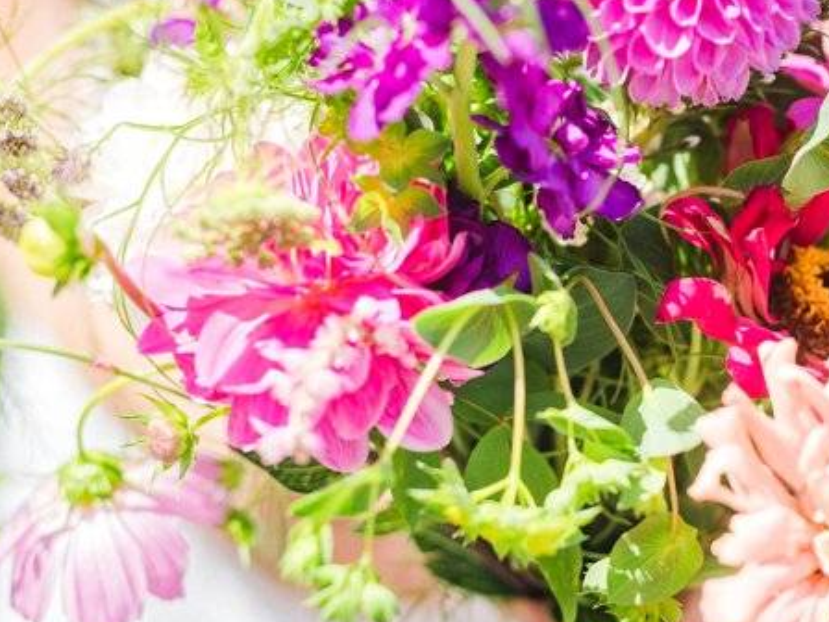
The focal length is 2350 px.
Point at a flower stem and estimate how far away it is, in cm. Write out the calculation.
Pixel: (465, 124)
Edges: (461, 45), (472, 199)
Size in the image = √((472 - 461)² + (199 - 45)²) = 154 px
Actual size ≈ 3.4 cm
Depth = focal length · actual size / size in the image = 2350 · 3.4 / 154 = 51.9 cm
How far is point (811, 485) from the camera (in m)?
0.491
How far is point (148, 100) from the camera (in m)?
0.562
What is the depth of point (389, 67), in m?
0.483
